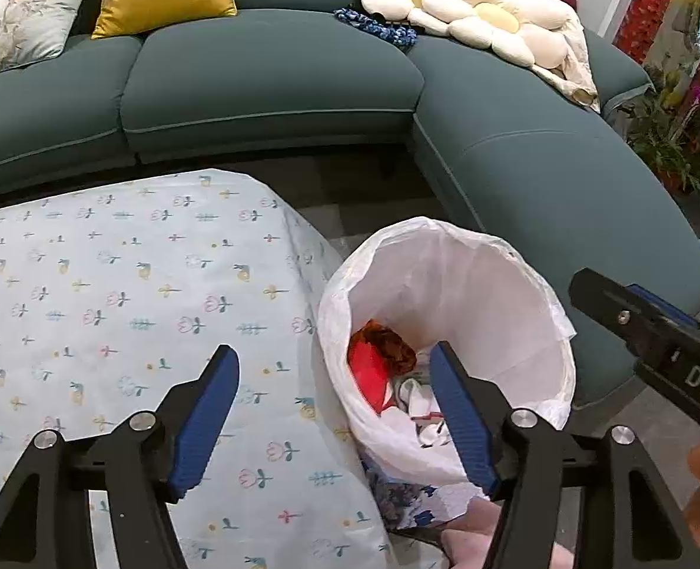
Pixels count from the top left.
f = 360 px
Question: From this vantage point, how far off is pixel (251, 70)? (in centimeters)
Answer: 63.7

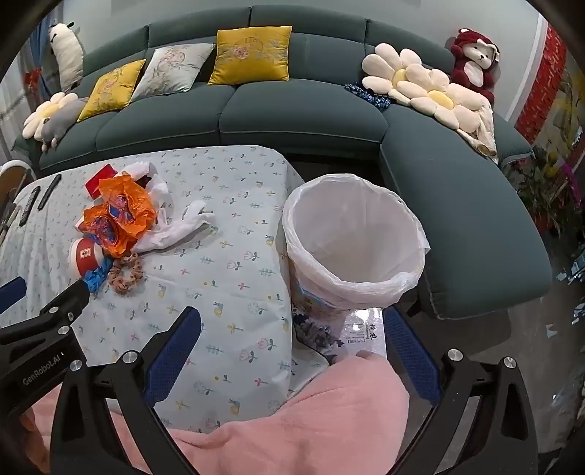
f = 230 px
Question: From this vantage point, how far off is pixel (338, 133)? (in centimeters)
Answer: 81.7

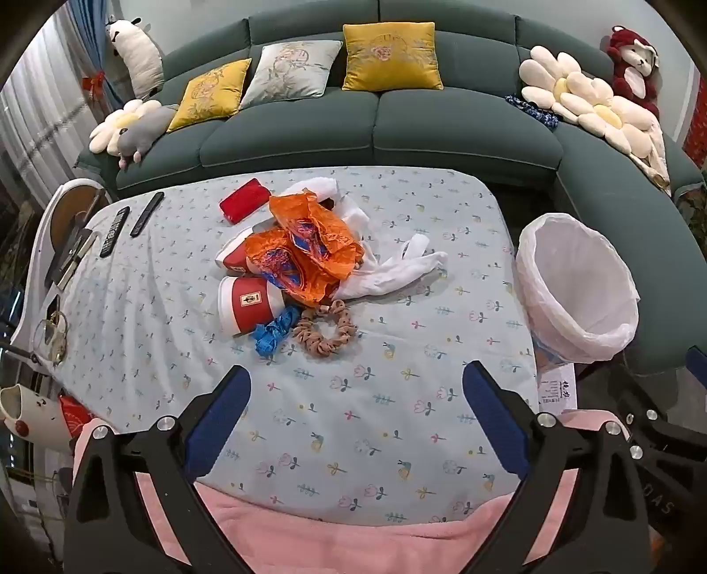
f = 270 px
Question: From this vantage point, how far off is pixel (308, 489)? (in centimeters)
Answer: 22.6

